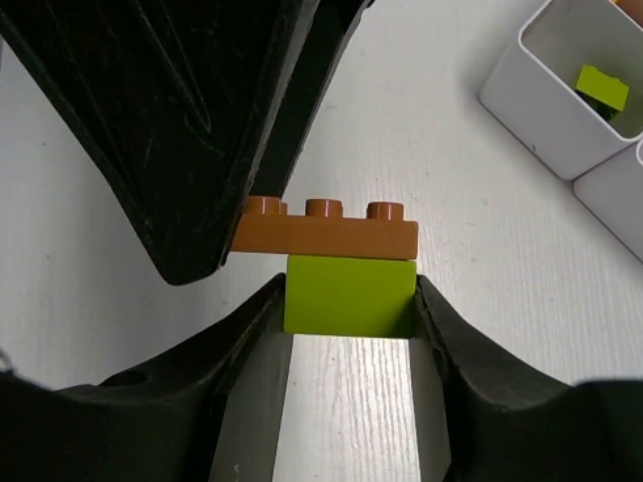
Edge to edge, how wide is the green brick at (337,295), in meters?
0.019 meters
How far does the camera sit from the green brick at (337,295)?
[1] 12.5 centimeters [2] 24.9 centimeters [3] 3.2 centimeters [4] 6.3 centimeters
[1]
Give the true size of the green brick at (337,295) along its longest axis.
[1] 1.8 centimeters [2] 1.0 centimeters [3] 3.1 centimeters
[3]
